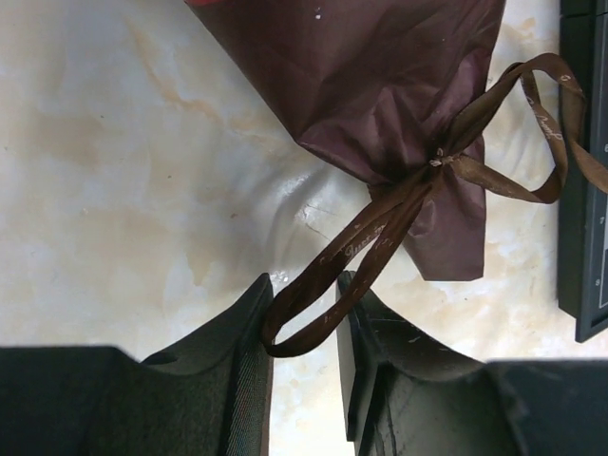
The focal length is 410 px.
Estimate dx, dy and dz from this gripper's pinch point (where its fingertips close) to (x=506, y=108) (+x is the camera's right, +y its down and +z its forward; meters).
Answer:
(0.083, -0.069, 0.021)

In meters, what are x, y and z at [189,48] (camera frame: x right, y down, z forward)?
(-0.034, -0.053, 0.121)

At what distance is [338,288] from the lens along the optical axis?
0.136 m

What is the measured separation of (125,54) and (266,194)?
60mm

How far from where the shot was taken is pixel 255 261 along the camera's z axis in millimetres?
152

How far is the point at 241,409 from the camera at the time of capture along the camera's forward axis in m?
0.081

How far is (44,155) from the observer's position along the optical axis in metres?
0.116

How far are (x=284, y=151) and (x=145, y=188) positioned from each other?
0.154 feet

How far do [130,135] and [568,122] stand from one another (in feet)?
0.556

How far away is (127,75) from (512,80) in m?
0.123

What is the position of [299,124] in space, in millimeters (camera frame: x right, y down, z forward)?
(-1, -29, 116)

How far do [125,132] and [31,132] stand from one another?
0.024m

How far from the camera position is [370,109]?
0.121 metres

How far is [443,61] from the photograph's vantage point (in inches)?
4.78

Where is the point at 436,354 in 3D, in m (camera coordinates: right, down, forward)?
(0.024, 0.023, 0.075)

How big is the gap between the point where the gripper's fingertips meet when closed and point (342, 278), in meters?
0.022

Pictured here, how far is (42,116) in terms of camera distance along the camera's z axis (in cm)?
11.3

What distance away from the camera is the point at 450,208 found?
0.473 feet

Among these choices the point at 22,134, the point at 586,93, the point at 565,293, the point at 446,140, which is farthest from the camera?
the point at 565,293

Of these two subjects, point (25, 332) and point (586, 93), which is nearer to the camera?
point (25, 332)

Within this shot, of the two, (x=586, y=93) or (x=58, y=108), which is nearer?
(x=58, y=108)

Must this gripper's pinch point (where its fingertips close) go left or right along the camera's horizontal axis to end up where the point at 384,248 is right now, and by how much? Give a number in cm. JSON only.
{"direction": "right", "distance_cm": 2.2}

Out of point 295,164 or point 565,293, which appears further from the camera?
point 565,293

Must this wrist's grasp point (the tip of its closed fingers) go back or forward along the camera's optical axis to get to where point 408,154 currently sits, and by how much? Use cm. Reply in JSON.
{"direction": "back", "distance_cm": 1.9}

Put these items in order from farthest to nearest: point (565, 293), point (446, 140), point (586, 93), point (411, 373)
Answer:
point (565, 293) → point (586, 93) → point (446, 140) → point (411, 373)

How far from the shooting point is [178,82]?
123mm

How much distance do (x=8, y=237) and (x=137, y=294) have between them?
41 mm
